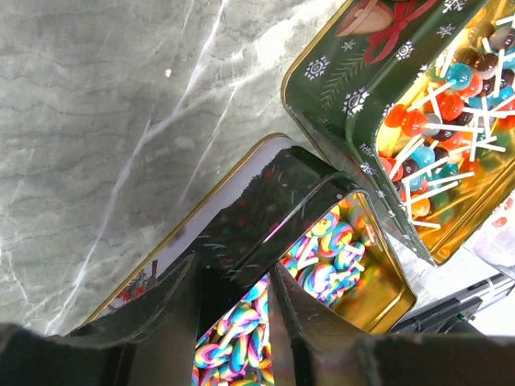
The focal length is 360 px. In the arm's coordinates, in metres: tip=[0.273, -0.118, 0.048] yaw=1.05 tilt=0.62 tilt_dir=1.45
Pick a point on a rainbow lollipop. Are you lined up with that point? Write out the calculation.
Rainbow lollipop: pixel (209, 380)
Spot straight below the gripper: (195, 219)
Error right in the image ~ -0.011 m (as if seen from straight overhead; perspective puts the point's pixel right of the landing spot)
Error up in the image ~ -0.109 m
Image right, in the arm's axes = (cos(yaw), sin(yaw)) = (cos(1.05), sin(1.05)) = (0.498, 0.867)
Image up, in the arm's axes = (-sin(yaw), cos(yaw)) = (-0.867, 0.498)
Move = error right * image right + error up * image up = -0.011 * (0.498, 0.867) + (-0.109) * (-0.867, 0.498) = (0.089, -0.064) m
Target = tip + move = (0.273, -0.118) + (0.089, -0.064) = (0.362, -0.182) m
Length of the move = sqrt(0.089**2 + (-0.064)**2) = 0.110 m
Lined up (within 0.02 m)? 0.110 >= 0.02, so no
